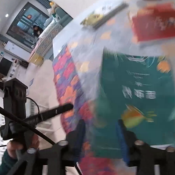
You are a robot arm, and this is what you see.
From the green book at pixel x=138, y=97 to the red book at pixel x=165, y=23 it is 24.9 cm.
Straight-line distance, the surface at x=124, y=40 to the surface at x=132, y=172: 34.5 cm.
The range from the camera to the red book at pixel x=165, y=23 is 21.0 cm.
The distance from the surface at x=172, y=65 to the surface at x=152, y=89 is 7.7 cm.
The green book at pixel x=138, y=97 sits 20.5 cm from the camera.
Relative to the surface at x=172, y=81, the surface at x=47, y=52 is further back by 167.2 cm.
